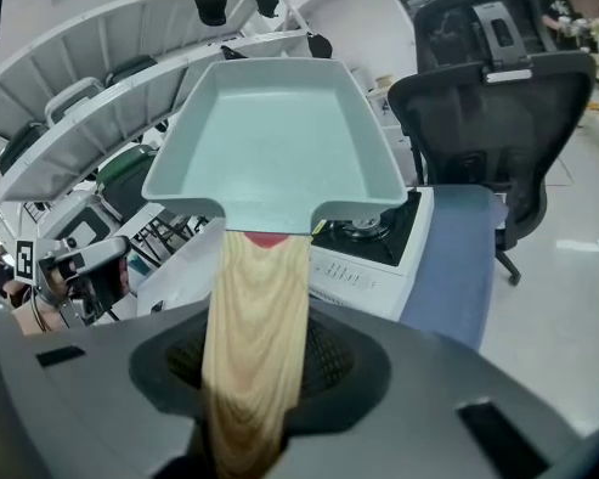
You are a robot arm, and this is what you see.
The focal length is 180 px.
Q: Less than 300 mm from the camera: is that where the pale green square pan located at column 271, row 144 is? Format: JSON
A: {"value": true}
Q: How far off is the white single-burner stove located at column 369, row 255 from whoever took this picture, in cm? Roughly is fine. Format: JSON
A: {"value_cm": 37}
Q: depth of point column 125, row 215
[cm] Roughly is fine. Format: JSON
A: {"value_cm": 52}
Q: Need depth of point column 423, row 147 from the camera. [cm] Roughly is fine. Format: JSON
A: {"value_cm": 46}
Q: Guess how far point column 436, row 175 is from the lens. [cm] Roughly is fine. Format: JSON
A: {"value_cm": 54}
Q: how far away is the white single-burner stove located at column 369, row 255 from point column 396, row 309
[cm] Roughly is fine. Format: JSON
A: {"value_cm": 11}
